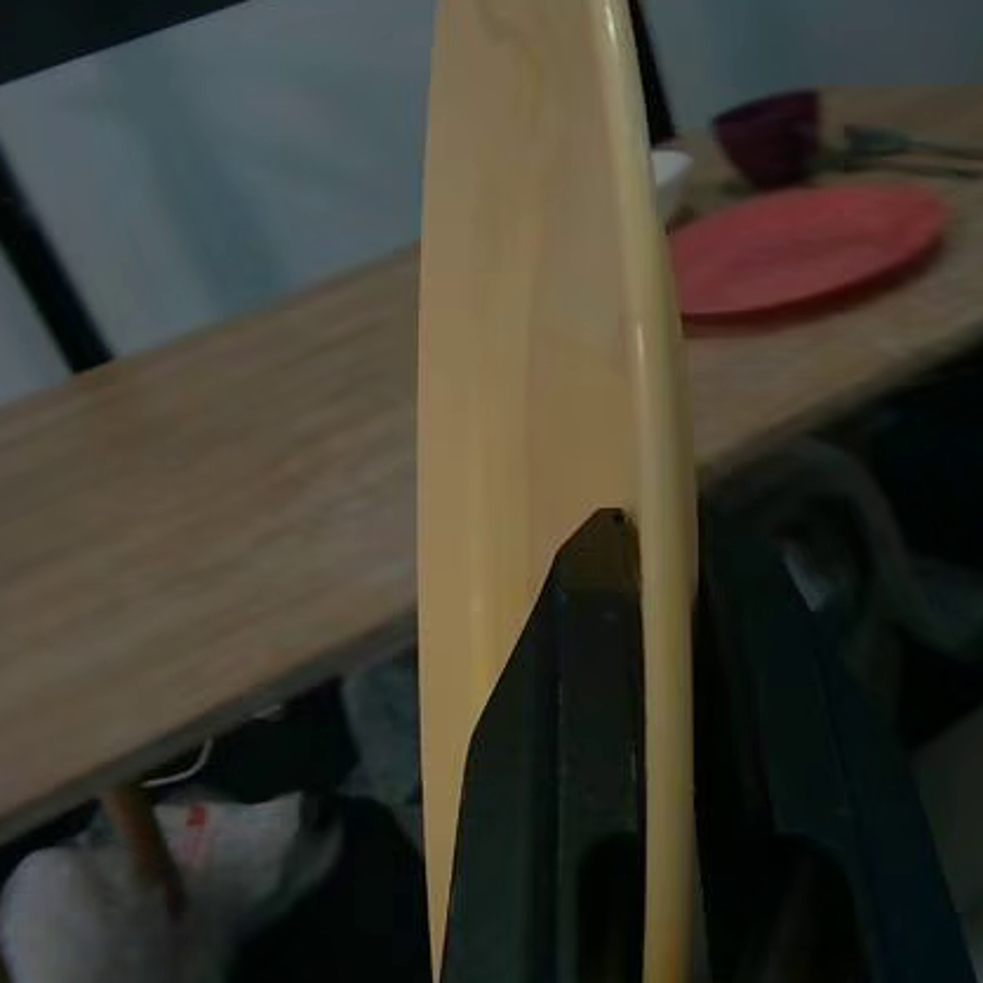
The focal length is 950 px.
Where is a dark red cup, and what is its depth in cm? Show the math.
Position in the image: (763, 135)
Edges: (723, 152), (820, 132)
Span in pixels = sqrt((820 - 723)^2 + (152 - 132)^2) = 99 px
Physical span ≈ 8.2 cm
Depth = focal length * physical span / span in pixels = 950 * 8.2 / 99 = 78.7 cm
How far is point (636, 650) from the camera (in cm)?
7.6
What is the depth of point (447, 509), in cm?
21.3
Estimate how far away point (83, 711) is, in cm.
37.9
